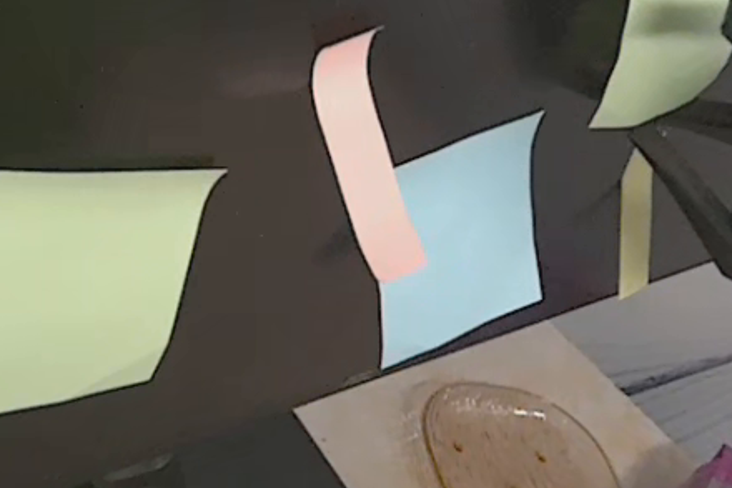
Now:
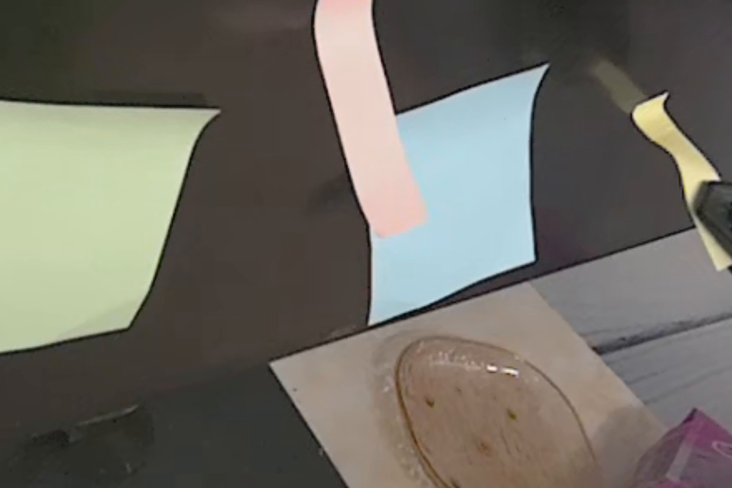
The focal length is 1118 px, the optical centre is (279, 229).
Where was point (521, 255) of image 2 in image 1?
[528, 294]
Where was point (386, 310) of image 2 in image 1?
[399, 353]
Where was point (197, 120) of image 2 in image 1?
[206, 180]
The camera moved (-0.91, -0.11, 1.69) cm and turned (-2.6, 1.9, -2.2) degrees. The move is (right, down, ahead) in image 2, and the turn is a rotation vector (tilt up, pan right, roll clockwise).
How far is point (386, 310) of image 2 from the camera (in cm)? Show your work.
Match in image 1: (399, 353)
Lens distortion: small, but non-square pixels can throw off triangulation
Depth ≈ 44.4 cm
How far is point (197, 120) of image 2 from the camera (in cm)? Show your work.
Match in image 1: (206, 180)
Lens distortion: small, but non-square pixels can throw off triangulation
Depth ≈ 30.0 cm
